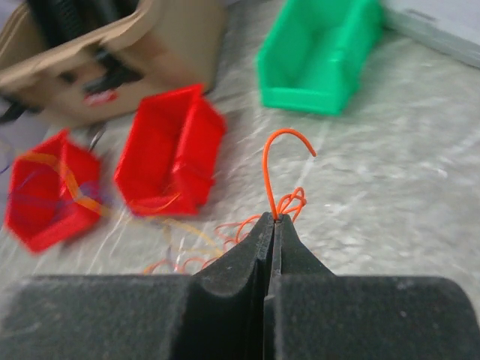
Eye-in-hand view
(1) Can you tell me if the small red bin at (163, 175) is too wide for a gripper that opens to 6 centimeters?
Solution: yes
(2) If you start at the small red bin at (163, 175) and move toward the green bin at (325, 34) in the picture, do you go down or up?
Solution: up
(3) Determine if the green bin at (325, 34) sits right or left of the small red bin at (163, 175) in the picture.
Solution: right
